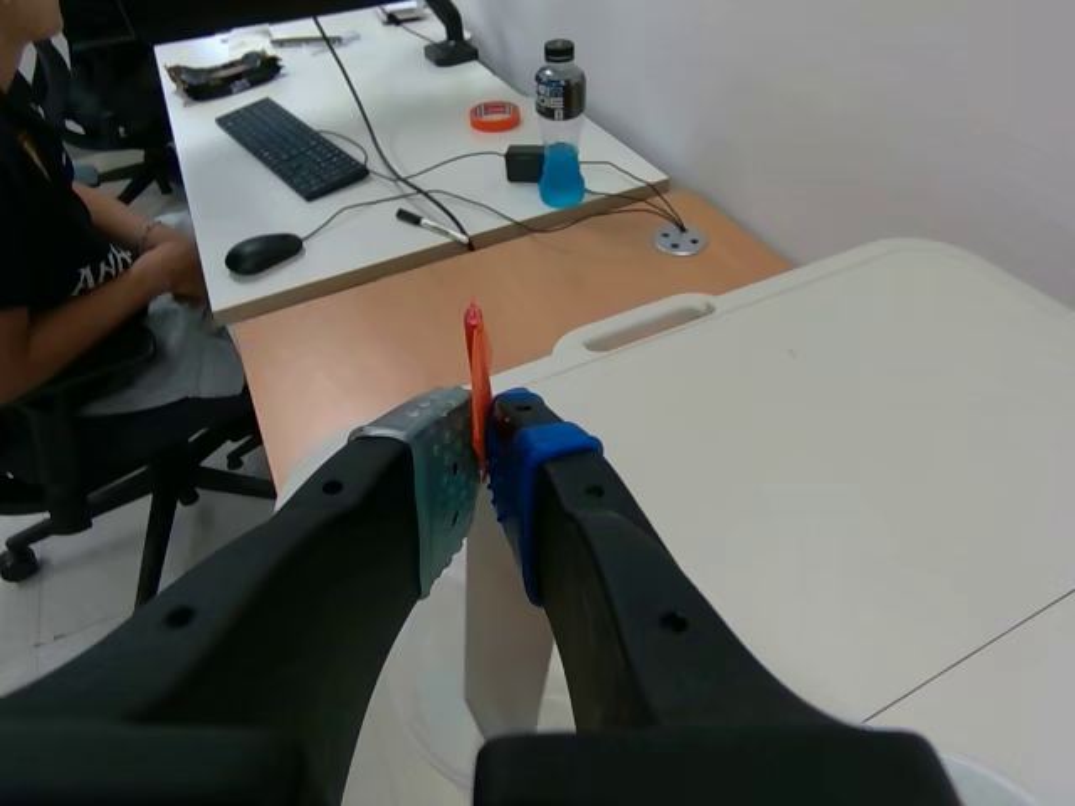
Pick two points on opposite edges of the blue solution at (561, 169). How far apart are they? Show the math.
Actual size ≈ 8.7 cm
Opposite edges: (561, 143), (561, 207)
Size in pixels = 207 - 143 = 64 px
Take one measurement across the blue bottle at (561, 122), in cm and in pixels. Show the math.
Actual size ≈ 21.9 cm
Opposite edges: (561, 39), (561, 207)
Size in pixels = 207 - 39 = 168 px
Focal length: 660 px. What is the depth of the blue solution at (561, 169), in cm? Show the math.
Depth = focal length · actual size / size in pixels = 660 · 8.7 / 64 = 89.7 cm
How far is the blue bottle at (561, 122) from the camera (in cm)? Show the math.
Depth = focal length · actual size / size in pixels = 660 · 21.9 / 168 = 86.0 cm
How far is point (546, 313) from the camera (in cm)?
80.4
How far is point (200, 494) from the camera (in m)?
1.56
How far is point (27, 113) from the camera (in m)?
0.82
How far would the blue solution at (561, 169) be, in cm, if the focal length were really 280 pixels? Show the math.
Depth = focal length · actual size / size in pixels = 280 · 8.7 / 64 = 38.1 cm
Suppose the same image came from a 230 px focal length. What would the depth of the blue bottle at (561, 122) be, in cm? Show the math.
Depth = focal length · actual size / size in pixels = 230 · 21.9 / 168 = 30.0 cm
